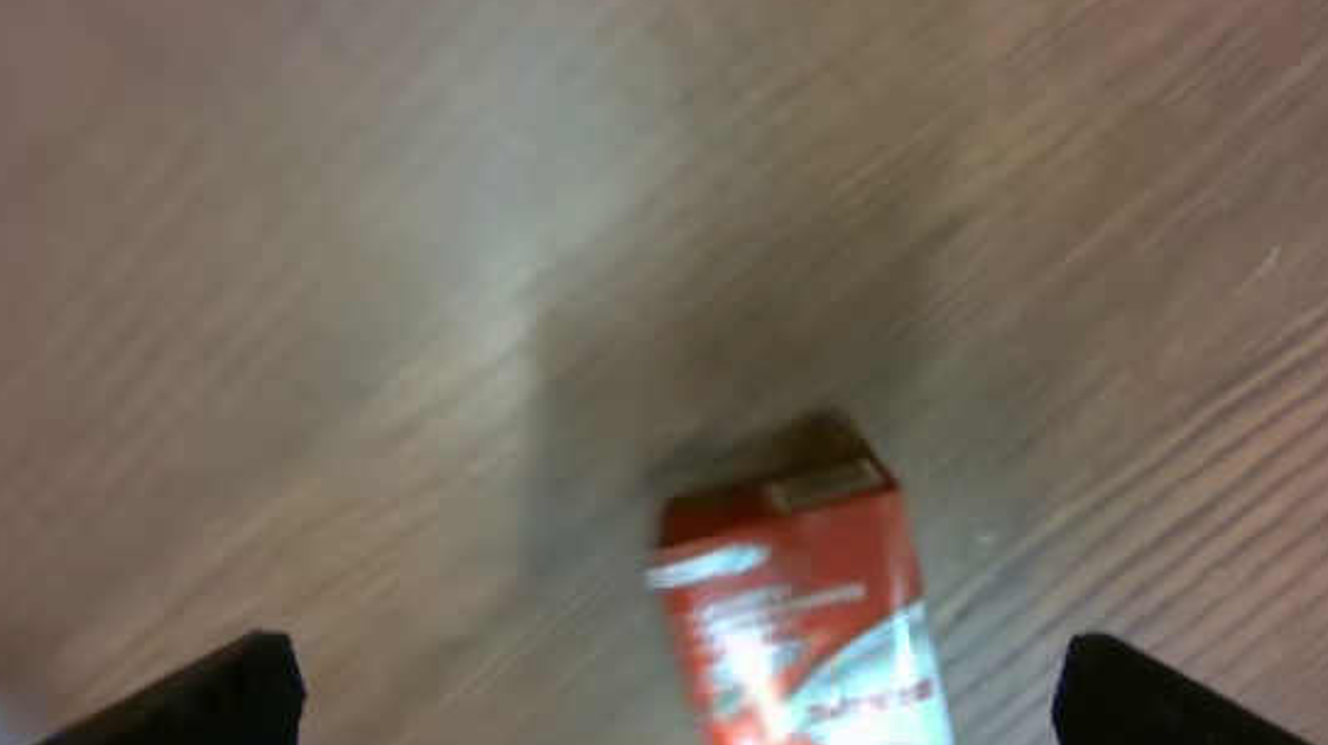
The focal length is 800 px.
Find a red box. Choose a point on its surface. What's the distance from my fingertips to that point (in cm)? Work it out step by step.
Where the fingertips would meet: pixel (665, 678), depth: about 9.5 cm
Red box: pixel (785, 562), depth: about 21.1 cm
Forward = object depth - fingertip depth = 21.1 - 9.5 = 11.6 cm
Right of the fingertips: about 3.2 cm
Down from the fingertips: about 1.2 cm
Straight-line distance = sqrt(forward^2 + right^2 + down^2) = sqrt(11.6^2 + 3.2^2 + 1.2^2) = 12.1 cm
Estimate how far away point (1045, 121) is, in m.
0.215
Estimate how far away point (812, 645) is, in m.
0.215
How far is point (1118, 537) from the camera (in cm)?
24.1
